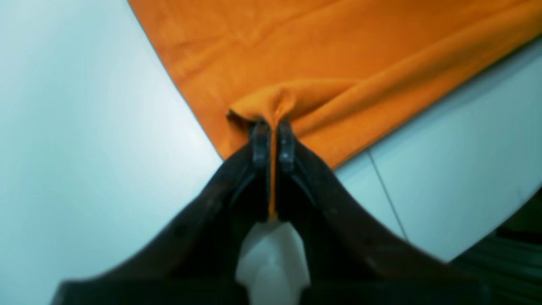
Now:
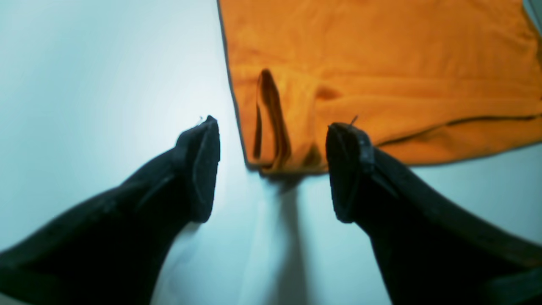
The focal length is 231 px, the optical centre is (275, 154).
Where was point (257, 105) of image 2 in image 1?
moved
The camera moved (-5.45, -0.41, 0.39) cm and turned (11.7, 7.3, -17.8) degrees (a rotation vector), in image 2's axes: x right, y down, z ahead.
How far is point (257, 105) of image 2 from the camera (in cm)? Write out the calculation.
Match in image 1: it moved, so can't triangulate
Estimated depth ≈ 15.4 cm
